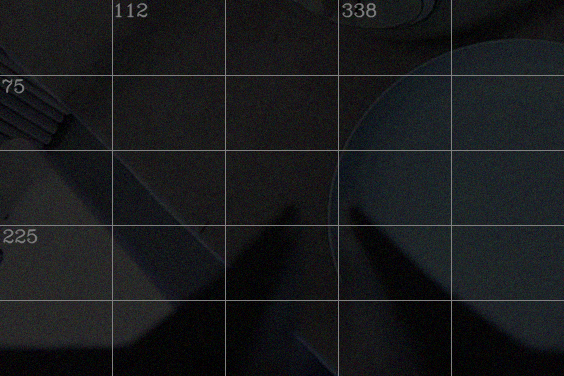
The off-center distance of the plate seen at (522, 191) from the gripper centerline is 12 centimeters to the right.
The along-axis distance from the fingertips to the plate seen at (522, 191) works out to 22 centimeters.
